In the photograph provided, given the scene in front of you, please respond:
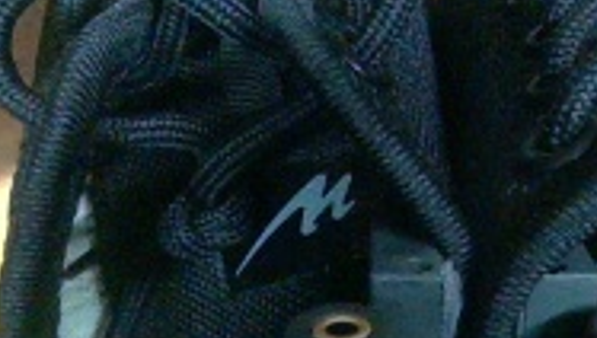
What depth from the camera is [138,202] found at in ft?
0.335

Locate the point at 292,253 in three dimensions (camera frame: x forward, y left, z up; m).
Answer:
(0.097, 0.001, -0.012)

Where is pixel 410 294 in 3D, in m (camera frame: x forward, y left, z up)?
(0.078, -0.013, -0.015)

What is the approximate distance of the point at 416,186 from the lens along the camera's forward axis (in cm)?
8.4

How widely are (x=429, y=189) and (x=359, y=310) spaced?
0.018 m

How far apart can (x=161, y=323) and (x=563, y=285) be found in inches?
2.24

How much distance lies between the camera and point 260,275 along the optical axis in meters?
0.098

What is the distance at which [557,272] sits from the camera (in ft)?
0.252

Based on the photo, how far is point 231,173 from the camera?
98 mm

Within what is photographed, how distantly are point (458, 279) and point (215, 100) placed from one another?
42 mm

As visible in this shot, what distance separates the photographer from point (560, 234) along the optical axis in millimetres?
76

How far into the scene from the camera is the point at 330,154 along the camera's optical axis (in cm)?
9.6

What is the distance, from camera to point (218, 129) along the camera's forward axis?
99 millimetres

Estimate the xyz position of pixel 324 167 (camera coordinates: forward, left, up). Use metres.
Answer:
(0.096, -0.004, 0.000)

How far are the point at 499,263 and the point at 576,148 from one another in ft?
0.056

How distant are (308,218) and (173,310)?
24 mm

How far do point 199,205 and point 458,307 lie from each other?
1.52 inches

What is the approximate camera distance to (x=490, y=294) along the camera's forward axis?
78 mm
